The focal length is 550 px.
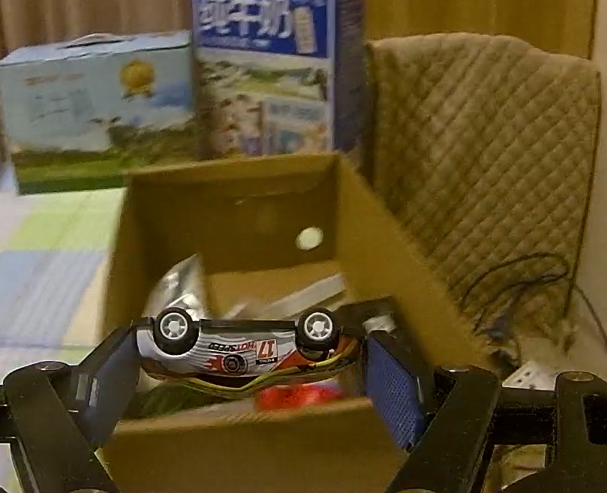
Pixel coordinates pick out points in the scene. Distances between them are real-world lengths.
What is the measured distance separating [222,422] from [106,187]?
0.590 meters

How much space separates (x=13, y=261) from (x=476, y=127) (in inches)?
26.73

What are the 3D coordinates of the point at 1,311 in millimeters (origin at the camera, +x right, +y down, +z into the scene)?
(-312, 72, 523)

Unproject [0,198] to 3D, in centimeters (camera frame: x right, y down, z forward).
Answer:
(-44.3, -6.6, 73.8)

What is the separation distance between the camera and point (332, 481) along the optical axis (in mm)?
292

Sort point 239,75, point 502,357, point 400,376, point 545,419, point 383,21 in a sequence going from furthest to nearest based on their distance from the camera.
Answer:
point 502,357
point 383,21
point 239,75
point 400,376
point 545,419

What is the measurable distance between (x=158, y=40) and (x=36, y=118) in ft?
0.666

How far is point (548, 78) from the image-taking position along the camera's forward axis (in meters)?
0.807

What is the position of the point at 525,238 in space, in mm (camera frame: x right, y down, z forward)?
(380, -8, 910)

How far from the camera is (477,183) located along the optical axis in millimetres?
862

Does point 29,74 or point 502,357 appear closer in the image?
point 29,74

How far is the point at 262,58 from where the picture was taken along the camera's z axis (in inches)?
27.77

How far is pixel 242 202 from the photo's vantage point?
1.814 ft

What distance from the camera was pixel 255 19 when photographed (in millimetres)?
681

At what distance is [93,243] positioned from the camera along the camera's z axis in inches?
25.24

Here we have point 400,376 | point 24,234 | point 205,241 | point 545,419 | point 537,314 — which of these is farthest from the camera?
point 537,314

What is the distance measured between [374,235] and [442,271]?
1.582 ft

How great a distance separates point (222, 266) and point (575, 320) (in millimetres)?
705

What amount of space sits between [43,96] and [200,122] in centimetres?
22.3

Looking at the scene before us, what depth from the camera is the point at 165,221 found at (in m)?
0.548

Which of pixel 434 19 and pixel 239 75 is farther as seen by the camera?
pixel 434 19

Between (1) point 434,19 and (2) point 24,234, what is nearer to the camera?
(2) point 24,234

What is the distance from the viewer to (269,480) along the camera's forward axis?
0.281 m
